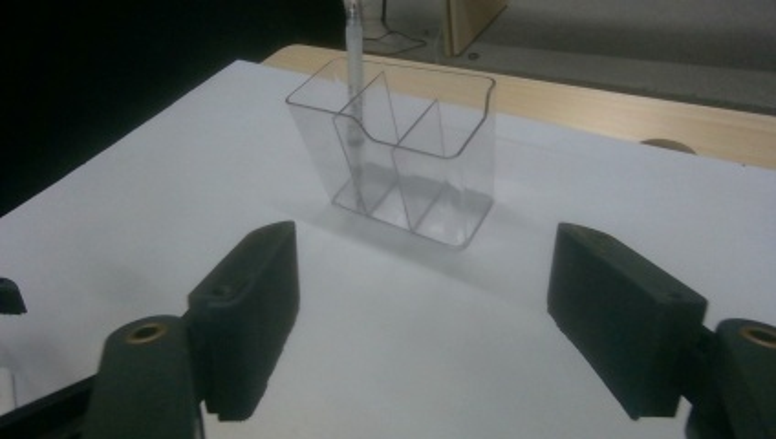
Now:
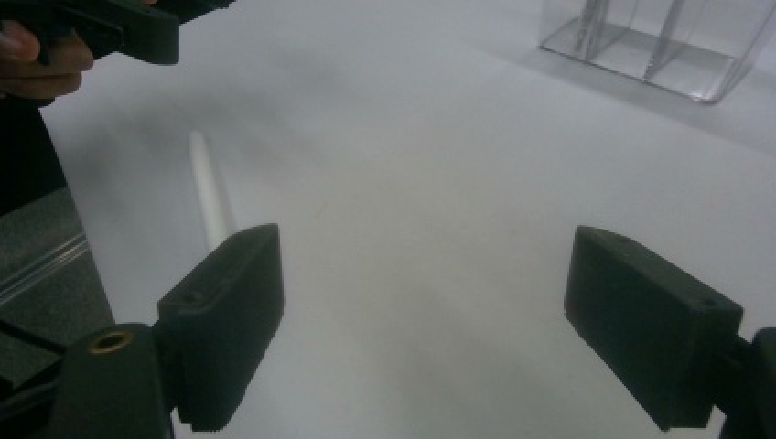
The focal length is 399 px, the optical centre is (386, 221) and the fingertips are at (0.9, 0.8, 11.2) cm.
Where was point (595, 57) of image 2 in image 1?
[374, 211]
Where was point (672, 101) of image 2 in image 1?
[434, 249]
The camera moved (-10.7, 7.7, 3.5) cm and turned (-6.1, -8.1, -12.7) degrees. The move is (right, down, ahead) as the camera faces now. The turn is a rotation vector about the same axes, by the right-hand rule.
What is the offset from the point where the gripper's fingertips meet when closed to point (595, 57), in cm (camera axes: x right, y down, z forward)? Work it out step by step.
Same point in image 1: (374, 211)
Lens distortion: small
With the camera's turn undone = (374, 211) rotated by (6.1, 8.1, 12.7) degrees = (438, 172)
Parallax in x = 438 − 595 = -157 px
Pixels from centre = 438 − 386 = 52 px
Depth = (focal length × move right − pixels from centre × move ahead) ÷ parallax = (399 × (-10.7) − 52 × 3.5) ÷ (-157) = (-4269.3 − 182) ÷ (-157) = -4451.3 ÷ (-157) = 28.4 cm
Right of the camera ≈ 15.1 cm
Down from the camera ≈ -11.7 cm
From the fingertips = (right, down, depth) − fingertips = (15.1, -11.7, 28.4) − (0.9, 0.8, 11.2) = (14.2, -12.5, 17.2) cm
If I closed now, would that point be between the fingertips? no
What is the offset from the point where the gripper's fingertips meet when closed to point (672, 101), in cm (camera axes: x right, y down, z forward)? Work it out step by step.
Same point in image 1: (434, 249)
Lens distortion: small
With the camera's turn undone = (434, 249) rotated by (6.1, 8.1, 12.7) degrees = (489, 223)
Parallax in x = 489 − 672 = -183 px
Pixels from centre = 489 − 386 = 103 px
Depth = (focal length × move right − pixels from centre × move ahead) ÷ parallax = (399 × (-10.7) − 103 × 3.5) ÷ (-183) = (-4269.3 − 360.5) ÷ (-183) = -4629.8 ÷ (-183) = 25.3 cm
Right of the camera ≈ 18.4 cm
Down from the camera ≈ -7.7 cm
From the fingertips = (right, down, depth) − fingertips = (18.4, -7.7, 25.3) − (0.9, 0.8, 11.2) = (17.5, -8.5, 14.1) cm
If I closed now, would that point be between the fingertips? no
